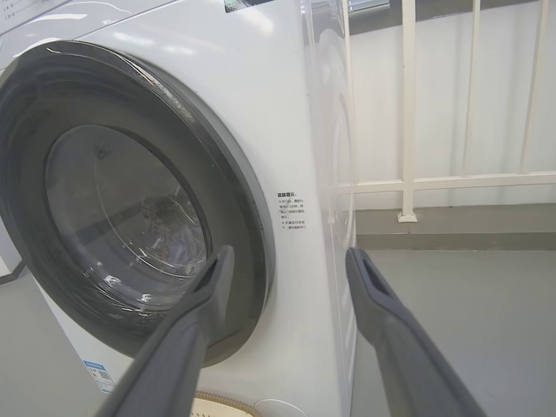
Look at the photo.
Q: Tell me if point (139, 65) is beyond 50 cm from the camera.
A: no
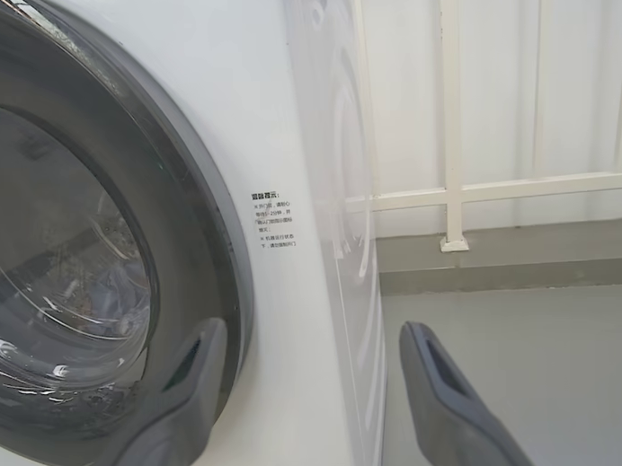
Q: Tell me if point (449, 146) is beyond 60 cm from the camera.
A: yes
